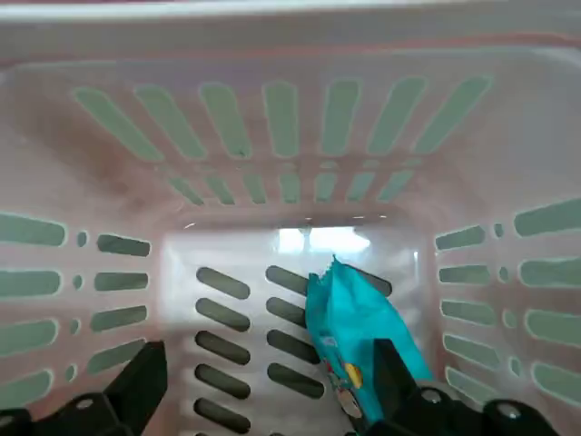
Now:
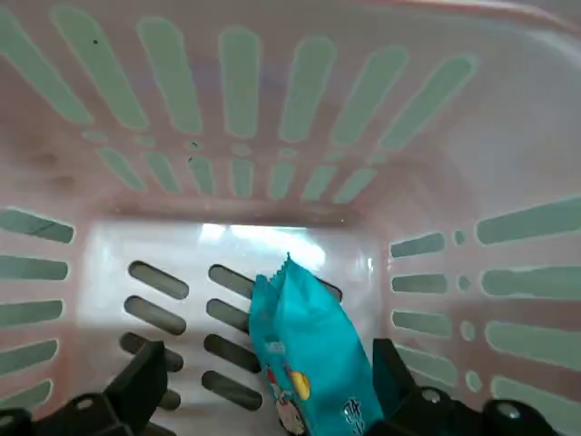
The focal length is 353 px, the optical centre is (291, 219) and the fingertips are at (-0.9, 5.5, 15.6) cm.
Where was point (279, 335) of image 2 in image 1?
[331, 330]
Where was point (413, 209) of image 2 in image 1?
[454, 204]
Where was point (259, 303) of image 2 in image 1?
[312, 301]
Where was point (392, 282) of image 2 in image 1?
[439, 274]
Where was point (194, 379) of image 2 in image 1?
[261, 371]
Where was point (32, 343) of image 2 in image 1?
[125, 343]
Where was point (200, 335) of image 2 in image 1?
[263, 331]
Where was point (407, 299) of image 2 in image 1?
[453, 289]
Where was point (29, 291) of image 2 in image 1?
[119, 299]
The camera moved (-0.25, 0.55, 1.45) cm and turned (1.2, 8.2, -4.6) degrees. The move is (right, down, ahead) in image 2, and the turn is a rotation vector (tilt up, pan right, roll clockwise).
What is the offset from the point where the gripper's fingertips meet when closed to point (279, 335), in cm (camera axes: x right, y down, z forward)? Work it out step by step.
Match in image 1: (331, 330)
Lens distortion: small
Corrected for the turn = (331, 330) rotated by (-1.2, -8.2, 4.6) degrees = (271, 339)
Parallax in x = 271 − 279 = -8 px, too small to triangulate
Depth ≈ 13.6 cm
Right of the camera = (x − centre x) × depth ÷ focal length = (279 − 291) × 13.6 ÷ 353 = -0.5 cm
Down from the camera = (y − centre y) × depth ÷ focal length = (335 − 219) × 13.6 ÷ 353 = 4.5 cm
Offset = (right, down, depth) − fingertips = (-0.5, 4.5, 13.6) − (-0.9, 5.5, 15.6) = (0.4, -1.0, -2.0) cm
Between the fingers? maybe
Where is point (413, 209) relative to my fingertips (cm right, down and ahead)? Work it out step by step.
Match in image 1: (454, 204)
Lens distortion: small
Corrected for the turn = (454, 204) rotated by (-1.2, -8.2, 4.6) degrees = (396, 222)
Parallax in x = 396 − 413 = -17 px
Pixels from centre = 396 − 291 = 105 px
Depth = (focal length × move right − pixels from centre × move ahead) ÷ parallax = (353 × (-0.25) − 105 × 1.45) ÷ (-17) = (-88.25 − 152.25) ÷ (-17) = -240.5 ÷ (-17) = 14.1 cm
Right of the camera = (x − centre x) × depth ÷ focal length = (413 − 291) × 14.1 ÷ 353 = 4.9 cm
Down from the camera = (y − centre y) × depth ÷ focal length = (209 − 219) × 14.1 ÷ 353 = -0.4 cm
Offset = (right, down, depth) − fingertips = (4.9, -0.4, 14.1) − (-0.9, 5.5, 15.6) = (5.8, -5.9, -1.5) cm
Between the fingers? no
